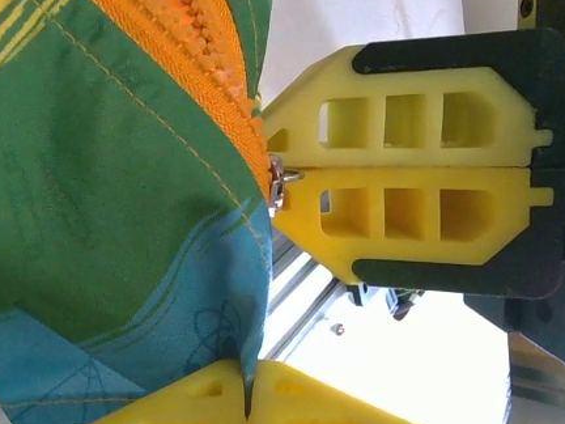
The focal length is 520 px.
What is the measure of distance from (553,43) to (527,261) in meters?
0.041

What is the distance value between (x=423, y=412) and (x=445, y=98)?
1.721 ft

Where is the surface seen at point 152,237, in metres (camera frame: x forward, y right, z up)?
(0.087, -0.022, -0.004)

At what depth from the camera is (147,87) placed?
76mm

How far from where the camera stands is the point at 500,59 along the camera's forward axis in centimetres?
9.8

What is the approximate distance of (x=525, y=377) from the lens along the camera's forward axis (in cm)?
108.4

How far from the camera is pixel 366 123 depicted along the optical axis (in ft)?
0.342

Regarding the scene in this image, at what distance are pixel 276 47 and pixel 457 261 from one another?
0.234 m

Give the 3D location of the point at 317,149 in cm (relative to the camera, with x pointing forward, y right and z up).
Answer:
(10.7, 0.7, 1.3)

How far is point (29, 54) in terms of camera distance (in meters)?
0.069

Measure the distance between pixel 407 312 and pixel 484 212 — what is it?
41.6cm

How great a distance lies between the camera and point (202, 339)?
0.093 metres

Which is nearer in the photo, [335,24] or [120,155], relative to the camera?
[120,155]

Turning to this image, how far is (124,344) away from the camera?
3.60 inches

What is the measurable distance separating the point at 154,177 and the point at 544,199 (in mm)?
72

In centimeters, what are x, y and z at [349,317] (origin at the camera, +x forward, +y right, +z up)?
(40.6, 5.1, -8.1)

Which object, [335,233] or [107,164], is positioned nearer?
[107,164]

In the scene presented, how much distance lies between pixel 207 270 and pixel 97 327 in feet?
0.074

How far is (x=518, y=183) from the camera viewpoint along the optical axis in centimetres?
10.1

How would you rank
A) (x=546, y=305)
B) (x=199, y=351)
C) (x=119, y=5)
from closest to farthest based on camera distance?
(x=119, y=5) < (x=199, y=351) < (x=546, y=305)

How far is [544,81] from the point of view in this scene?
0.097 meters

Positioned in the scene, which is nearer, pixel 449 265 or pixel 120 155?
pixel 120 155

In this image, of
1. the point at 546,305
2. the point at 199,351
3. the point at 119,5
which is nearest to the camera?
the point at 119,5
